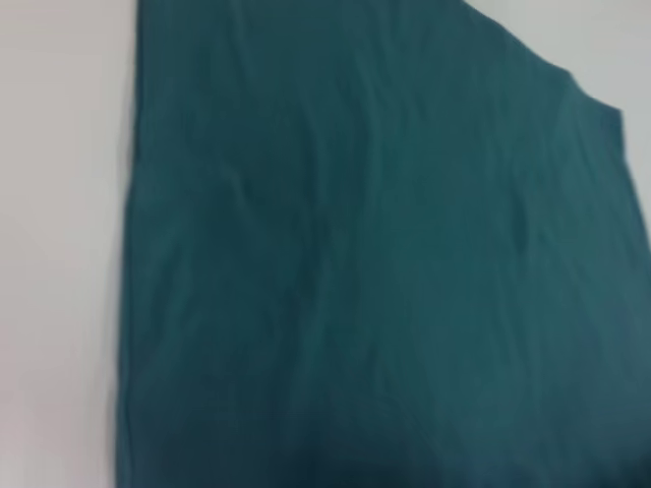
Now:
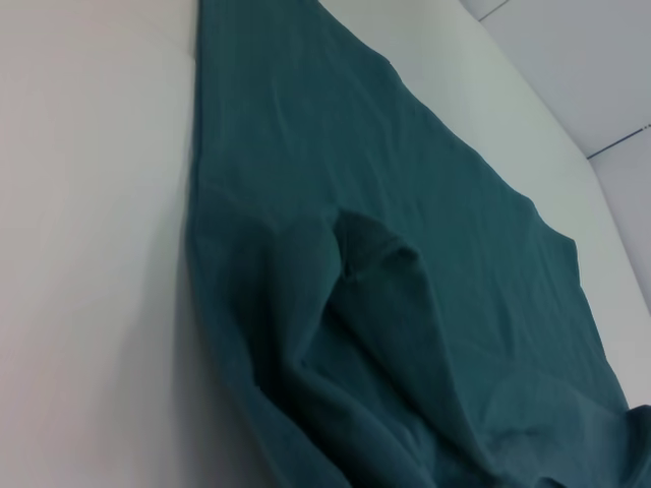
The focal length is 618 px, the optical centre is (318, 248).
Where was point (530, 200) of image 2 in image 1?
[567, 72]
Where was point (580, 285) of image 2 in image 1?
[626, 158]
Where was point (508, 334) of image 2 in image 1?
[523, 240]
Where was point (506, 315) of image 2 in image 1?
[523, 218]
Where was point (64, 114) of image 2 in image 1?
out of view
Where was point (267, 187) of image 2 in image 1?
[227, 144]
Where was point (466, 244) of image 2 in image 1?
[479, 146]
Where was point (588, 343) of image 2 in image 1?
[626, 225]
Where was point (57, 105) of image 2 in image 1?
out of view
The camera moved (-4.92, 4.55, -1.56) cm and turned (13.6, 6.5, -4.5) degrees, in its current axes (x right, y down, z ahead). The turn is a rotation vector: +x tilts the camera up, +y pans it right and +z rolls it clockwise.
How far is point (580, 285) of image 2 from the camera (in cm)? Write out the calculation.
Same point in image 1: (626, 158)
Lens distortion: small
With the camera's turn undone = (626, 158) rotated by (-13.6, -6.5, 4.5) degrees = (542, 327)
Disparity in y = 327 − 285 = 42 px
Pixels from centre = 327 − 248 = 79 px
Depth = (focal length × move down − pixels from centre × move ahead) ÷ disparity = (618 × 4.55 − 79 × (-1.56)) ÷ 42 = (2811.9 − (-123.24)) ÷ 42 = 2935.14 ÷ 42 = 69.9 cm
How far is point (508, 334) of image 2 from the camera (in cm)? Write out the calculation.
Same point in image 1: (523, 240)
Lens distortion: small
With the camera's turn undone = (523, 240) rotated by (-13.6, -6.5, 4.5) degrees = (446, 401)
Disparity in y = 401 − 334 = 67 px
Pixels from centre = 401 − 248 = 153 px
Depth = (focal length × move down − pixels from centre × move ahead) ÷ disparity = (618 × 4.55 − 153 × (-1.56)) ÷ 67 = (2811.9 − (-238.68)) ÷ 67 = 3050.58 ÷ 67 = 45.5 cm
